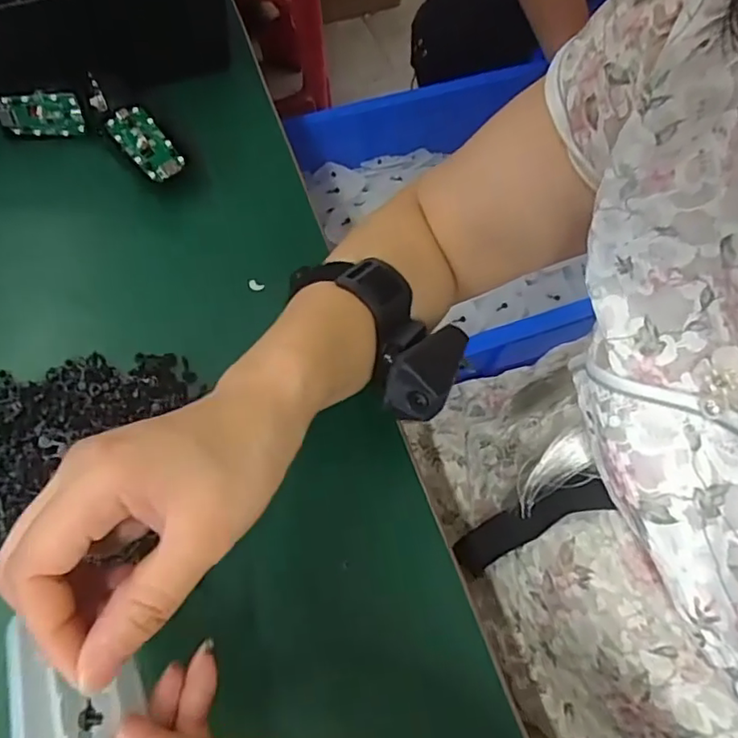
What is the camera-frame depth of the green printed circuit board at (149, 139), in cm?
43.3
